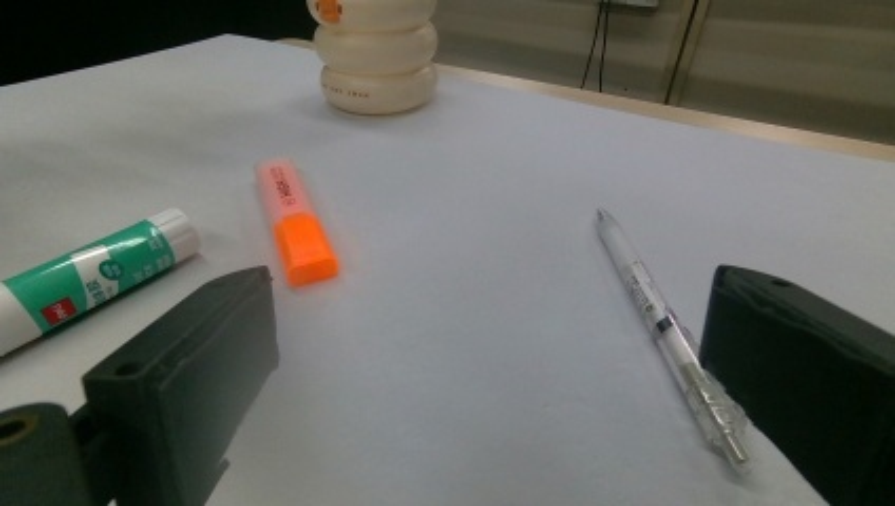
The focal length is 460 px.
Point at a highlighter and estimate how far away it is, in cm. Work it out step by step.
Pixel: (309, 258)
Opposite edges: (272, 227), (316, 212)
Apparent span = sqrt((316 - 272)**2 + (227 - 212)**2) = 46 px
Real span ~ 2.3 cm
Depth = focal length * real span / apparent span = 460 * 2.3 / 46 = 23.0 cm
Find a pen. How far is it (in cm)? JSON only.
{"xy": [718, 414], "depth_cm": 15.6}
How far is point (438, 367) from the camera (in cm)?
17.7
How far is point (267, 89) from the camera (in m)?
0.435
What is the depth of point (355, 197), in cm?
28.0
